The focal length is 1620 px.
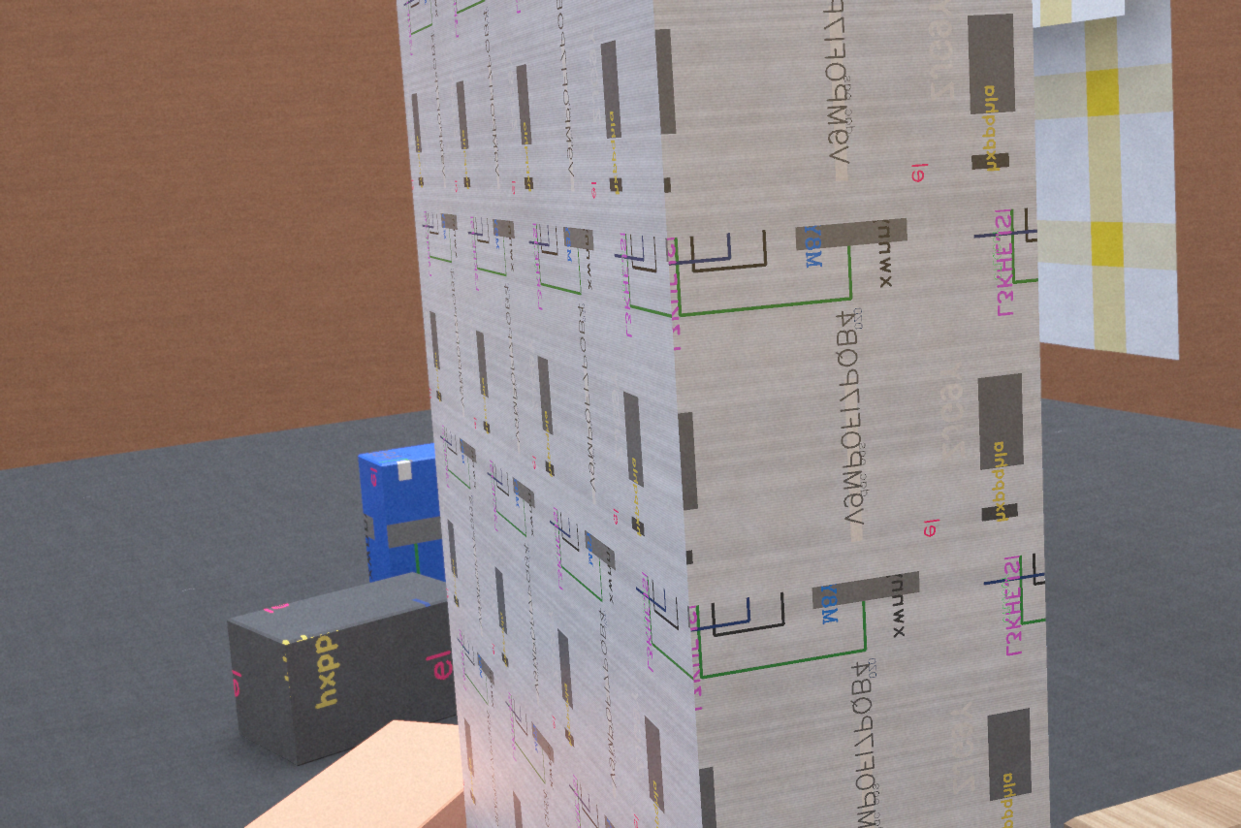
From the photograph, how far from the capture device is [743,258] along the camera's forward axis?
0.731 feet

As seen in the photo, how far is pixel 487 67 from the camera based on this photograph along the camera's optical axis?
308 mm

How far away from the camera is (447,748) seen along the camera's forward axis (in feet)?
1.56

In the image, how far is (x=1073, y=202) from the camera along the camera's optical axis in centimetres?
53.0

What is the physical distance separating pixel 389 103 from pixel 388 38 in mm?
135

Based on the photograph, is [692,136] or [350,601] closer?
[692,136]

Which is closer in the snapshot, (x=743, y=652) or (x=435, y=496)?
(x=743, y=652)

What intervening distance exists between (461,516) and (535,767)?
72 mm

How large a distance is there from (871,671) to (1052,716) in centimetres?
32.4

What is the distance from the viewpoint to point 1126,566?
70.8 centimetres

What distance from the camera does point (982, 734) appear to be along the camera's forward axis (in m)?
0.24

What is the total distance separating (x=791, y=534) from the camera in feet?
0.76

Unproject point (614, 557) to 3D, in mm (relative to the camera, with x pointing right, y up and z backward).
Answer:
(-1, -23, -262)

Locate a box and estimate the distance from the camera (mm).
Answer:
[342,666], 544 mm

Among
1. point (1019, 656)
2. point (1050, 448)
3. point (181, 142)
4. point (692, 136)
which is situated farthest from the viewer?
point (181, 142)

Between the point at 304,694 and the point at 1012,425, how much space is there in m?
0.35

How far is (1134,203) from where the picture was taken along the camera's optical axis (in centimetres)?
50.5

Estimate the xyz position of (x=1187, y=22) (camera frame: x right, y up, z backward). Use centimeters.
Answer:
(129.6, 89.4, -369.2)
